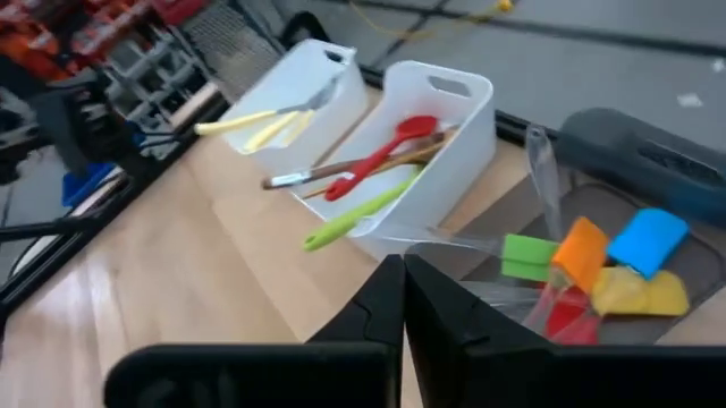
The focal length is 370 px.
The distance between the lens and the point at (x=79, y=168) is 26.8cm.
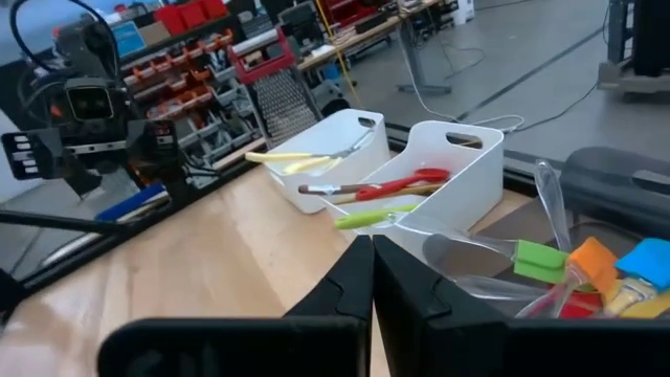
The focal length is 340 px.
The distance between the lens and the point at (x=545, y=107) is 236.9cm.
